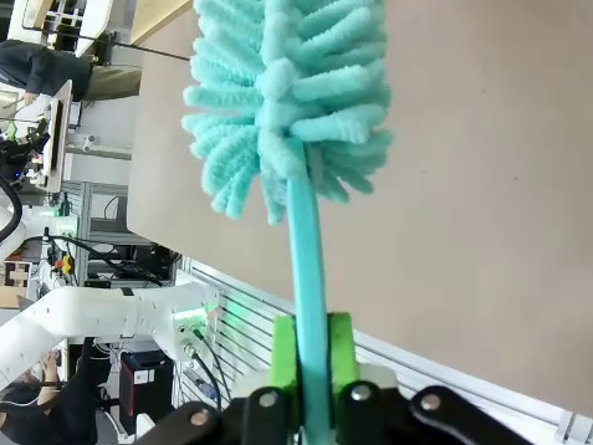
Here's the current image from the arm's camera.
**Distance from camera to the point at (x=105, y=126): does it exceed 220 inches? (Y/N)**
N

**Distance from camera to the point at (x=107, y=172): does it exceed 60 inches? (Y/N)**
Y

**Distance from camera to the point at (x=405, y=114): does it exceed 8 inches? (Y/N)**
Y

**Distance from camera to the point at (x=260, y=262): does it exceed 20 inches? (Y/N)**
Y

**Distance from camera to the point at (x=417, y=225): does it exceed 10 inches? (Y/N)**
Y

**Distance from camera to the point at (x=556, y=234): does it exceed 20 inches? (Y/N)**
N

